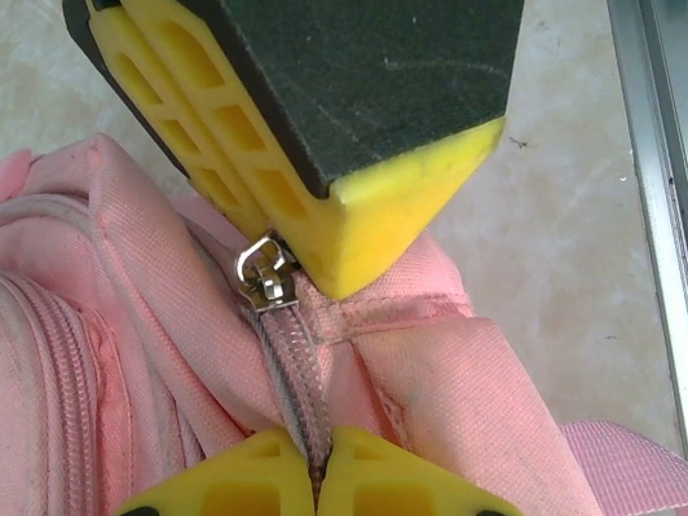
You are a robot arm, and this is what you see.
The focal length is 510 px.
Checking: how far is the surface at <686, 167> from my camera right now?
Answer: 0.24 m
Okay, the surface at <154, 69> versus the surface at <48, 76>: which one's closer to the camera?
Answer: The surface at <154, 69>
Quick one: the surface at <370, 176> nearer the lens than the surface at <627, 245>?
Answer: Yes
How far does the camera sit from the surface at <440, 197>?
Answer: 0.08 m
